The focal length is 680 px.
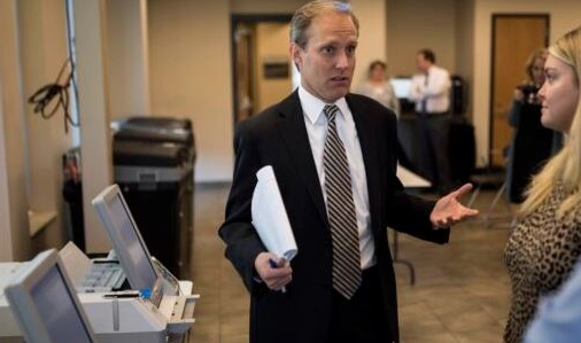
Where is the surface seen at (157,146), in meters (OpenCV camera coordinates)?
(-0.87, -0.17, 4.56)

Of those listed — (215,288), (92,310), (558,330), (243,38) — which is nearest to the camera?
(558,330)

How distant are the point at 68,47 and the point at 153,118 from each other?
1054mm

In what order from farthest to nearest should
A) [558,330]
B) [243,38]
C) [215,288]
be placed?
[243,38], [215,288], [558,330]

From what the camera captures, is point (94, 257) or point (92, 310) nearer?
point (92, 310)

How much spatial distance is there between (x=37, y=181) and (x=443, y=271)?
2982 millimetres

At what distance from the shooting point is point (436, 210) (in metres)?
1.78

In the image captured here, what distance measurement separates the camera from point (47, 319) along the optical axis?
3.79ft

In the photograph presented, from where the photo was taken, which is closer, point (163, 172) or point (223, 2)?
point (163, 172)

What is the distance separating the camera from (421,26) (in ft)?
30.6

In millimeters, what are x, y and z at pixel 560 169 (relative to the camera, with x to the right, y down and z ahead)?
(588, -5, 1454)

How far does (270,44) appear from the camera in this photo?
37.7ft

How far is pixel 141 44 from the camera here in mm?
6662

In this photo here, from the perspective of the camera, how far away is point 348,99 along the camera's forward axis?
6.05 feet

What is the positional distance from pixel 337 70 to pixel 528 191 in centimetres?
56

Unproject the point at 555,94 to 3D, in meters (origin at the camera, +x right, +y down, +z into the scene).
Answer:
(0.60, -0.17, 1.51)

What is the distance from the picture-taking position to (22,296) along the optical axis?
3.52ft

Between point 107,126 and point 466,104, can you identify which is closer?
point 107,126

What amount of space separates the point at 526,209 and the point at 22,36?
11.3 ft

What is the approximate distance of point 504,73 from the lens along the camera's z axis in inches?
344

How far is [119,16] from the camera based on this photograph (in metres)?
6.62

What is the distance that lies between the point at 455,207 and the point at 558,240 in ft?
1.41

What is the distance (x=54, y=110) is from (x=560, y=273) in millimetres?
3597
